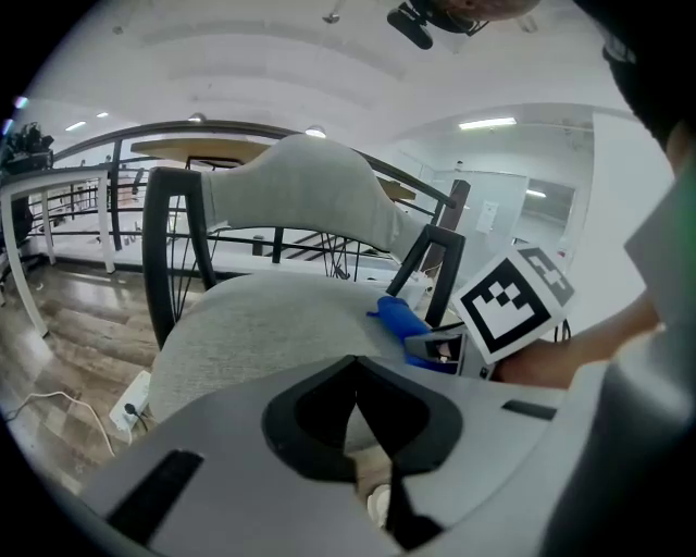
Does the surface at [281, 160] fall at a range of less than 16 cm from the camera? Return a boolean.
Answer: false
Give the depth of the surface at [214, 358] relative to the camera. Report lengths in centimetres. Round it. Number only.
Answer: 13
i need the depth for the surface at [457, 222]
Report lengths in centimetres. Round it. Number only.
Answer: 160
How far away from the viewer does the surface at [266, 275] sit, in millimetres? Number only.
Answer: 335
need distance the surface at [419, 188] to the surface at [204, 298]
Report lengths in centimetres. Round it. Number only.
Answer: 161
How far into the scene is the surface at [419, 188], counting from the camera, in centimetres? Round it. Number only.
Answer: 131
